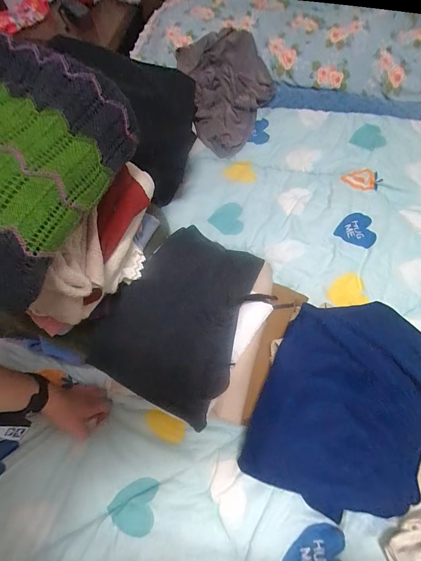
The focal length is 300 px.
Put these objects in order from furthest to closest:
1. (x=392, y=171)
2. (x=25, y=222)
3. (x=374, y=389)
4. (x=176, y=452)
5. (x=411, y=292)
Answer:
(x=392, y=171)
(x=411, y=292)
(x=176, y=452)
(x=374, y=389)
(x=25, y=222)

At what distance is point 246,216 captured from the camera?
0.649m

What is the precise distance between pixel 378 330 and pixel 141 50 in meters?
0.934

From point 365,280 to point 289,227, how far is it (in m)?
0.187

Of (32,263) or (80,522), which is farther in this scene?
(80,522)

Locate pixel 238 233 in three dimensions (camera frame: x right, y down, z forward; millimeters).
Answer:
(61, -101, 643)

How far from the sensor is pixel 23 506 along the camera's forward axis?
1.570 feet

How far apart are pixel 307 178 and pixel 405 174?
0.704 ft

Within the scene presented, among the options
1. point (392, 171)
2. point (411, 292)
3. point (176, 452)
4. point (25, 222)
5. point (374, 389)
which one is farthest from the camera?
point (392, 171)

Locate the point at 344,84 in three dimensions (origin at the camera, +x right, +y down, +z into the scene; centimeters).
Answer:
(33.4, -48.6, 73.8)

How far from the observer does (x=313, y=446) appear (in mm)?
423

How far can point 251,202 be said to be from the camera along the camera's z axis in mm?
657

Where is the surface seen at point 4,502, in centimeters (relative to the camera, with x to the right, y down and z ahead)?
(-33.0, 35.6, 47.7)

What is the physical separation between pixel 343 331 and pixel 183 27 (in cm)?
76.6

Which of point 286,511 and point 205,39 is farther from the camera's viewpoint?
point 205,39

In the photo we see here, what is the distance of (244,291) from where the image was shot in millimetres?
492

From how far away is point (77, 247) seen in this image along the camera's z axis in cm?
36.6

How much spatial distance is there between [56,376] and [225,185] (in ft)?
1.789

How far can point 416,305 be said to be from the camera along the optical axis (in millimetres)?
582

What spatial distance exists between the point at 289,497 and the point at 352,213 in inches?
21.51

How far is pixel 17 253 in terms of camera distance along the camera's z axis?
0.921 feet

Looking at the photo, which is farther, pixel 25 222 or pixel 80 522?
pixel 80 522

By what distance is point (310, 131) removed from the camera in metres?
0.737
